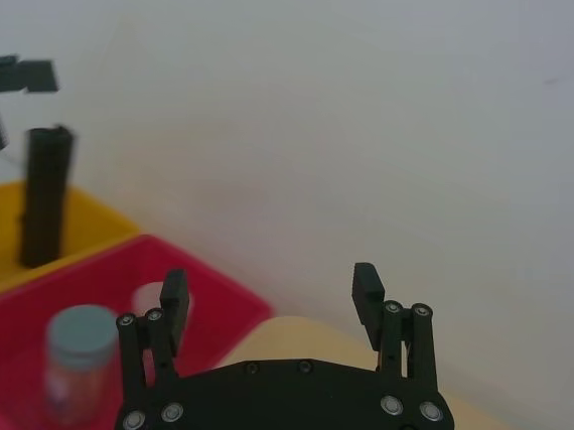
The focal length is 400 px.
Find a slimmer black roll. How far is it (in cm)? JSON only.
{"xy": [48, 143], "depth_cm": 41.2}
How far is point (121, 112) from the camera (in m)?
0.549
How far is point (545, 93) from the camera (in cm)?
33.7
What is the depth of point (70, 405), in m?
0.302
